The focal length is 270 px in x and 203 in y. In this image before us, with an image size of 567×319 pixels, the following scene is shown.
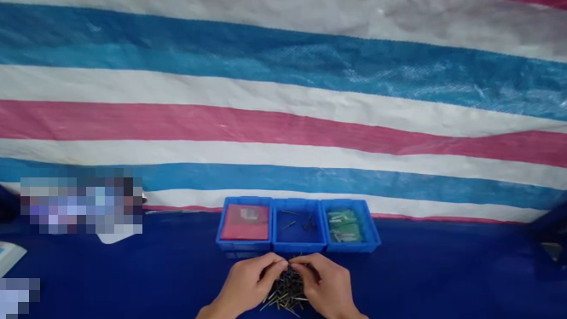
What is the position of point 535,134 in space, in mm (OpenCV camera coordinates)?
(400, -49, 447)

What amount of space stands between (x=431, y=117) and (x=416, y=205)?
0.26 m

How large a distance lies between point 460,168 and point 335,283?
372mm

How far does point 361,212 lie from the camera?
0.54 meters

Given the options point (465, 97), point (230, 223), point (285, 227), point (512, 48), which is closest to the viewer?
point (512, 48)

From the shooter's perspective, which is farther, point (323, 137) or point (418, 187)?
point (418, 187)

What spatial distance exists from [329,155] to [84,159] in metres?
0.42

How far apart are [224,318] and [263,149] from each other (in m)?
0.36

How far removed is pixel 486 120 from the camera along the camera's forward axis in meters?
0.41

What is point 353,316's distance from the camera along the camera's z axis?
0.31 m

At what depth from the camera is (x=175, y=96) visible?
0.45 m

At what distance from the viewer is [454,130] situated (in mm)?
421

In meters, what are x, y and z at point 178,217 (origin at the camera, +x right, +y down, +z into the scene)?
(-0.224, 0.162, 0.552)

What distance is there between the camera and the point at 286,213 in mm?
548

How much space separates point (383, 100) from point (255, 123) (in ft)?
0.65

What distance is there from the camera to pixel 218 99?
17.57 inches

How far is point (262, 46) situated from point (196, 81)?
110 millimetres

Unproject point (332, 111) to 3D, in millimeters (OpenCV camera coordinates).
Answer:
(73, -88, 434)

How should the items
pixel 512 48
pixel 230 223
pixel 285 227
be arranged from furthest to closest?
1. pixel 285 227
2. pixel 230 223
3. pixel 512 48

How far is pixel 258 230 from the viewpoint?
0.46m

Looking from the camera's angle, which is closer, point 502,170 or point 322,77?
point 322,77

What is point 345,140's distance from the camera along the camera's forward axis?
475 mm

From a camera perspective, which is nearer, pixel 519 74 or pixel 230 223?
pixel 519 74
